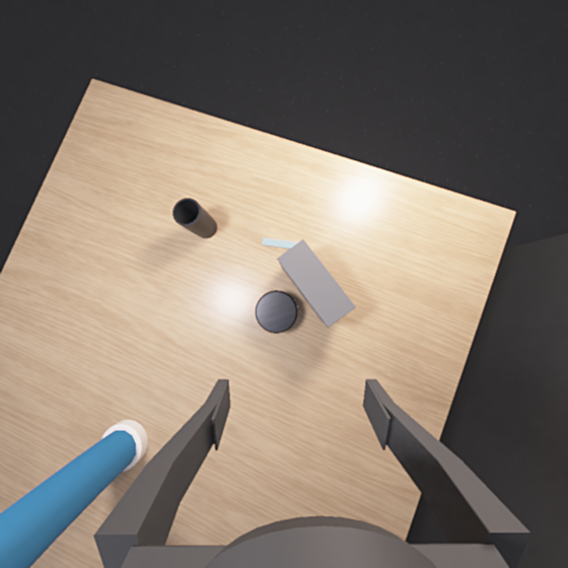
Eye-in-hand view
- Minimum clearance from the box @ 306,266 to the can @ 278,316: 0.7 inches
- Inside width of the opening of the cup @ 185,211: 1.8 inches
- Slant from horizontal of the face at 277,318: 0°
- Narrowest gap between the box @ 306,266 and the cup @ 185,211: 6.5 inches
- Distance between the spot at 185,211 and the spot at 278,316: 11.0 inches
